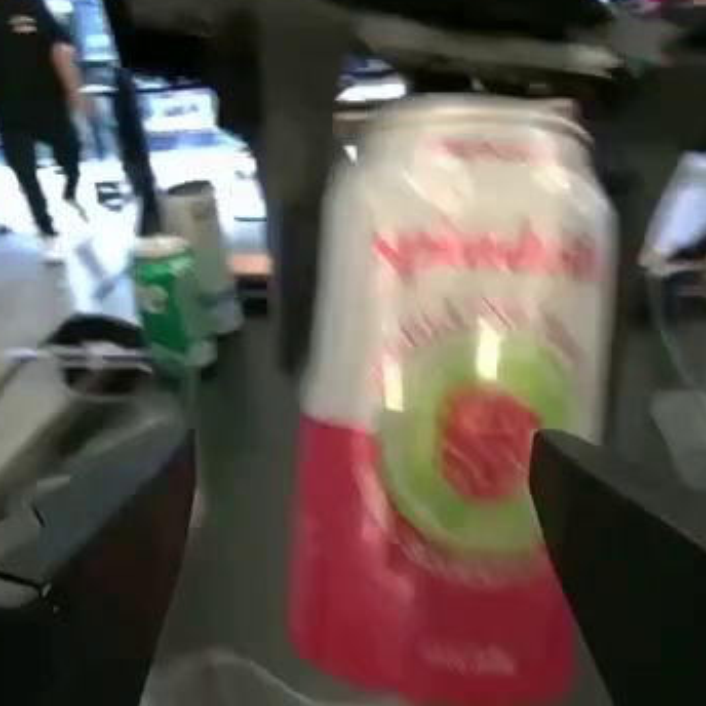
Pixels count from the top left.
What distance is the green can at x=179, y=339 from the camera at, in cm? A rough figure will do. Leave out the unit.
61

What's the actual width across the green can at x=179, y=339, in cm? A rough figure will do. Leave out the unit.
6

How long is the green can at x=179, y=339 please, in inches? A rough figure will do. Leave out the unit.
5

